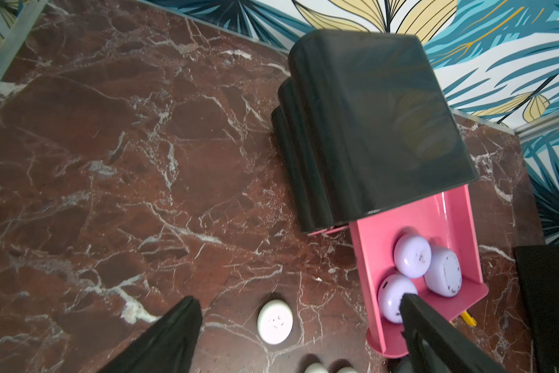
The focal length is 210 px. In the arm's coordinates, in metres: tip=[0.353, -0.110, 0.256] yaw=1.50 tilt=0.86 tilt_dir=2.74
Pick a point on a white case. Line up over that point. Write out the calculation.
White case: at (275, 321)
Spot straight below the gripper: (242, 273)
Gap right in the picture ≈ 0.045 m
Gap up in the picture ≈ -0.056 m
Picture right, in the arm's axes = (cos(yaw), sin(yaw)) = (cos(1.50), sin(1.50)) = (0.071, 0.997)
Picture up, in the arm's axes = (-sin(yaw), cos(yaw)) = (-0.997, 0.071)
Move = gap right × picture right + gap up × picture up = 0.045 × (0.071, 0.997) + (-0.056) × (-0.997, 0.071) = (0.059, 0.041) m
Target = tip + move = (0.353, -0.110) + (0.059, 0.041) = (0.412, -0.069) m
Distance to move = √(0.059² + 0.041²) = 0.072 m
Already lined up (within 0.02 m)? 0.072 ≥ 0.02, so no
